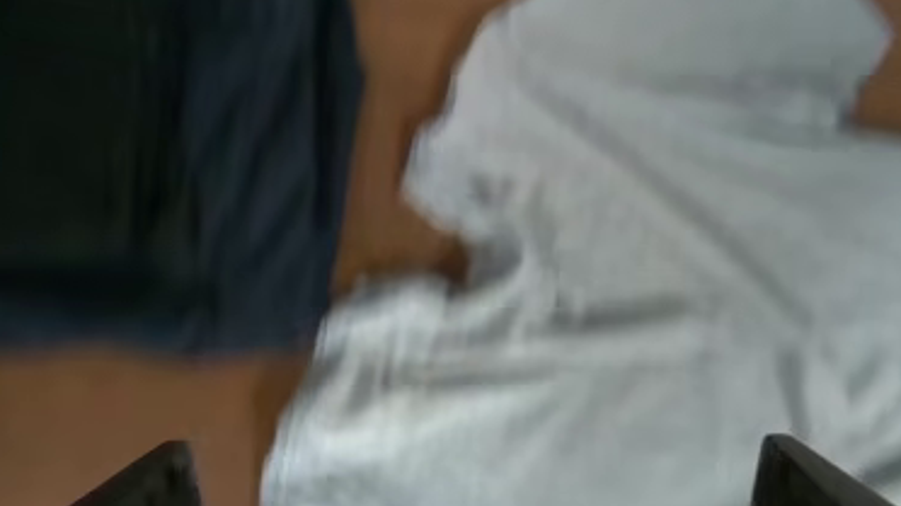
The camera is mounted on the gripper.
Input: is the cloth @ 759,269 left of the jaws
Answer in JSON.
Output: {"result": false}
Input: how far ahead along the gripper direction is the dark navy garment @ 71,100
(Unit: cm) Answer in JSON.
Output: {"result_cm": 31.7}
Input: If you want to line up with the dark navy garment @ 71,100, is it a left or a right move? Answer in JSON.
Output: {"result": "left"}
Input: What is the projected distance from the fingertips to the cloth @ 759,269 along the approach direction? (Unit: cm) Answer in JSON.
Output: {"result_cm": 35.0}
